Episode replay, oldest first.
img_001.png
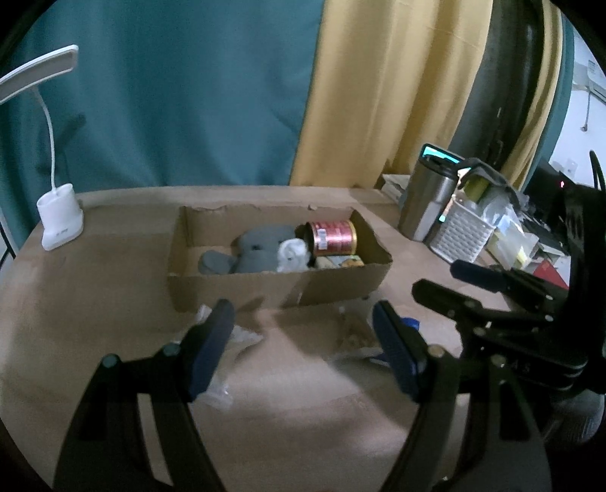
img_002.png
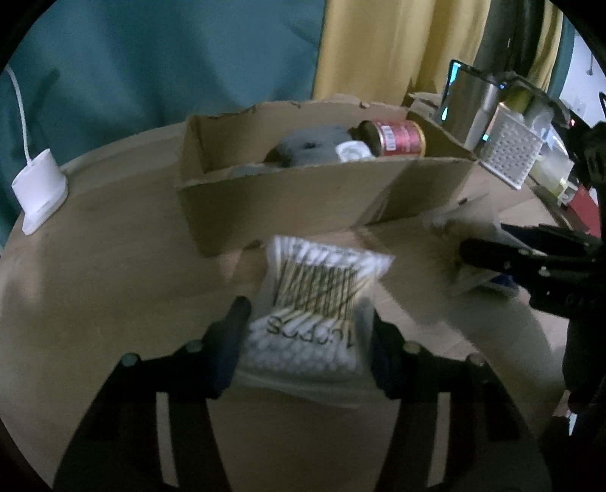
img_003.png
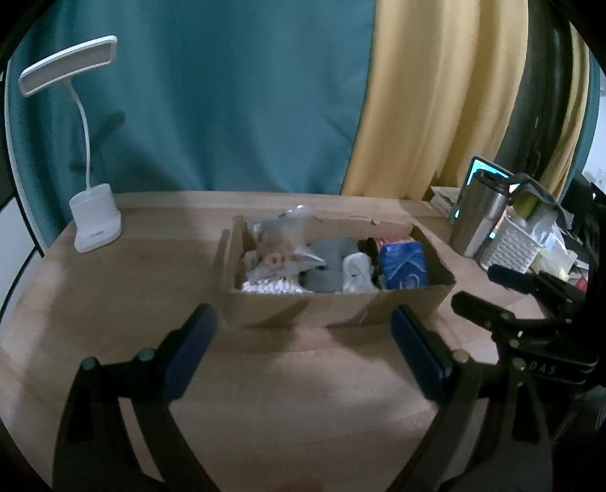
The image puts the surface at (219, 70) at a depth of 282 mm.
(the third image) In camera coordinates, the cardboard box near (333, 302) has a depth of 208 mm.
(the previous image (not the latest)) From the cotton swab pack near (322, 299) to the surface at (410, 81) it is 601 mm.
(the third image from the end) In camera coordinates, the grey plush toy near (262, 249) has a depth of 273 mm.
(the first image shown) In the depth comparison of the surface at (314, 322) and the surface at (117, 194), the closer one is the surface at (314, 322).
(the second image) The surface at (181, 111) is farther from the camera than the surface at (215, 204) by 194 mm.
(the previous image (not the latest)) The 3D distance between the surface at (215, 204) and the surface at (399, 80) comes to 521 mm.
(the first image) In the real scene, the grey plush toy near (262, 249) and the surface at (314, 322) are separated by 105 mm, point to point.
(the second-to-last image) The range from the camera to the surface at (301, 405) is 104 mm.
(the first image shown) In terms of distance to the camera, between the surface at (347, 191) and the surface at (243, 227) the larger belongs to the surface at (347, 191).
